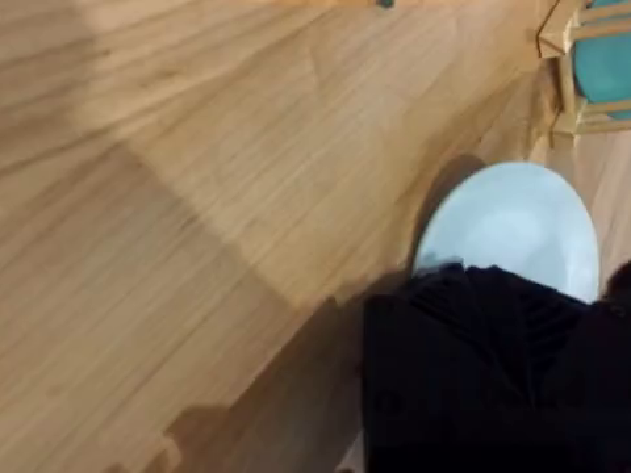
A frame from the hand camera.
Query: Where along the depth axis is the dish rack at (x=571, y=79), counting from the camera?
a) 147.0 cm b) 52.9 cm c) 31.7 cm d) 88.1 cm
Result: c
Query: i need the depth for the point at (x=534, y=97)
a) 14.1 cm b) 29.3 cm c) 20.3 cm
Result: b
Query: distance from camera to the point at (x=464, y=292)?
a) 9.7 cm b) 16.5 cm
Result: b
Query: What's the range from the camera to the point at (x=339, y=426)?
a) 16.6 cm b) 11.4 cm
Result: a
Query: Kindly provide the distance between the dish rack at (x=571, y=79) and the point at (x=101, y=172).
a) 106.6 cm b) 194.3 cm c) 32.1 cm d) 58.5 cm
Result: c
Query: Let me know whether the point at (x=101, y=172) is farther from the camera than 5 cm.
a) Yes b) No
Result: a
